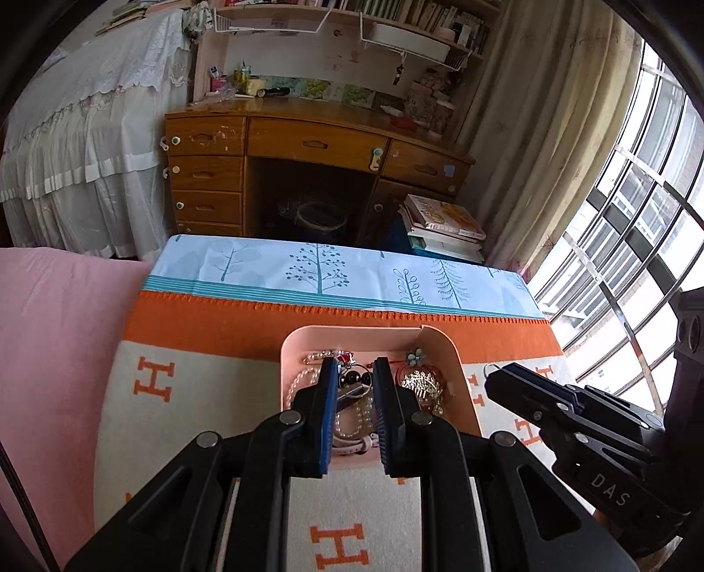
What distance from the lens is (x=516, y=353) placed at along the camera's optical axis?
34.2 cm

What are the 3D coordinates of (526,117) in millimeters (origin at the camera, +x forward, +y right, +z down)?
(584, 566, -581)

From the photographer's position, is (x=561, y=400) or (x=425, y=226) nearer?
(x=561, y=400)

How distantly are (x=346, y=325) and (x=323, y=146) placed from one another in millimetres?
752

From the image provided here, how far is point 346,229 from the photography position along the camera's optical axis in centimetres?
125.6

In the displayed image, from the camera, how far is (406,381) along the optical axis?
0.798 feet

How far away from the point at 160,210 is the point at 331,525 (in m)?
1.323

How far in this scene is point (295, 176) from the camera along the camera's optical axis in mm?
1219

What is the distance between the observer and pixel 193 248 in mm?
340

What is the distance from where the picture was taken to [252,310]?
295 mm

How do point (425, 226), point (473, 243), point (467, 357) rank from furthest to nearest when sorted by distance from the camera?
point (473, 243), point (425, 226), point (467, 357)

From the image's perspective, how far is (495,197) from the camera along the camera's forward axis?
799 millimetres

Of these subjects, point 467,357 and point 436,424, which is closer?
point 436,424

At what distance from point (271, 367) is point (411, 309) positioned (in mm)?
194

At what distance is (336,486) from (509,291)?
1.414ft

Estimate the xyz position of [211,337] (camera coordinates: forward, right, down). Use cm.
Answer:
(26.1, -14.8, 4.2)

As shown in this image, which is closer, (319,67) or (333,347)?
(333,347)

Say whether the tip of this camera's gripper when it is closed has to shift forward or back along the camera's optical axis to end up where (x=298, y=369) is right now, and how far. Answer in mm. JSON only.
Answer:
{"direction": "forward", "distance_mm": 130}

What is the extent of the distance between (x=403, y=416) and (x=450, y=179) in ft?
3.411

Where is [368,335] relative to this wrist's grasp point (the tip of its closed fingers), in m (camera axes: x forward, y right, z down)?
(0.139, 0.019, 0.003)

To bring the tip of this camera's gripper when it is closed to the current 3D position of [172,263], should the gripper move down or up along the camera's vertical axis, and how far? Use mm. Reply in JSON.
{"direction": "up", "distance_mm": 82}

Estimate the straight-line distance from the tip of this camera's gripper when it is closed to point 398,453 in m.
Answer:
0.065

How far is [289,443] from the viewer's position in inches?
2.83

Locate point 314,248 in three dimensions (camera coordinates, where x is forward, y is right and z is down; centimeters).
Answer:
(39.3, -5.2, -7.3)

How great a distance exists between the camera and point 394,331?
0.268 metres

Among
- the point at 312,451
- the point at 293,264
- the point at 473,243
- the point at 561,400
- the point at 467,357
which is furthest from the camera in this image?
the point at 473,243

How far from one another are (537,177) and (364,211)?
0.663 metres
